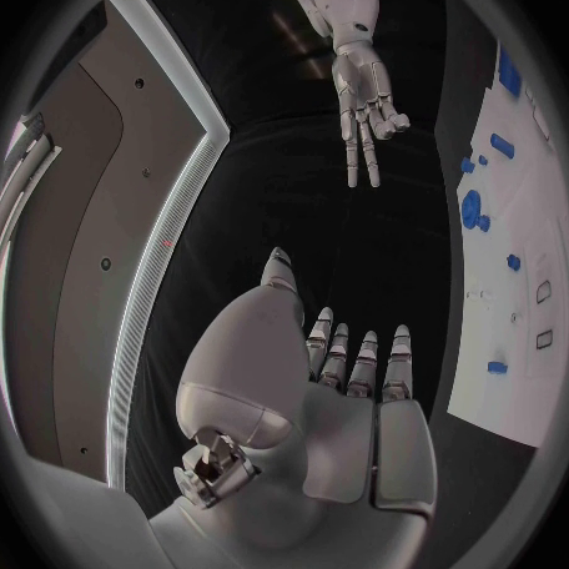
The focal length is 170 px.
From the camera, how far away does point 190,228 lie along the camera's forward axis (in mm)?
1187

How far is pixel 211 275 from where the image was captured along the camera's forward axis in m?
0.921

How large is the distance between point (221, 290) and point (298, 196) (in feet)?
1.796

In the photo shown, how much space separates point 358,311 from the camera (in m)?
0.534

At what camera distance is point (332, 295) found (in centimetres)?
59.0

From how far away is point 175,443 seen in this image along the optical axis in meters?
0.699

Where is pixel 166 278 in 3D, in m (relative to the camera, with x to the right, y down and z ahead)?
(-0.909, -0.032, 1.143)

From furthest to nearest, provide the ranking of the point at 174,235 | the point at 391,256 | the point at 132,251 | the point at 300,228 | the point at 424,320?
1. the point at 174,235
2. the point at 132,251
3. the point at 300,228
4. the point at 391,256
5. the point at 424,320

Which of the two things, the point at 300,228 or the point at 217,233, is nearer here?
the point at 300,228

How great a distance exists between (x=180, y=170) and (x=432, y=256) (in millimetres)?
1687

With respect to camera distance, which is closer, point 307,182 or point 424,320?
point 424,320

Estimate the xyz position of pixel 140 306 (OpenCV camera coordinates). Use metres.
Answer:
(-1.122, 0.140, 1.056)

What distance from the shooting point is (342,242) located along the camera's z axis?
2.078ft

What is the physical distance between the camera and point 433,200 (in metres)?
0.508

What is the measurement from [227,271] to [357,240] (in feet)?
2.091

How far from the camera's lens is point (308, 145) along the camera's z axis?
0.923 m

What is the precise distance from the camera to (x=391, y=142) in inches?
26.80

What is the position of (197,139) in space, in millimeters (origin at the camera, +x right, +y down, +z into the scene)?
(-774, -1033, 1201)

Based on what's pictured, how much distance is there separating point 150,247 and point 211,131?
100.1 cm

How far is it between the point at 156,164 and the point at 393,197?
1566 millimetres

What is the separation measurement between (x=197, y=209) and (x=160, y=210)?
1.017ft

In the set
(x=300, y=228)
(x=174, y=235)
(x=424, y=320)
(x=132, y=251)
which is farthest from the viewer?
(x=174, y=235)

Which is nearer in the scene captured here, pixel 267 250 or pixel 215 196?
pixel 267 250
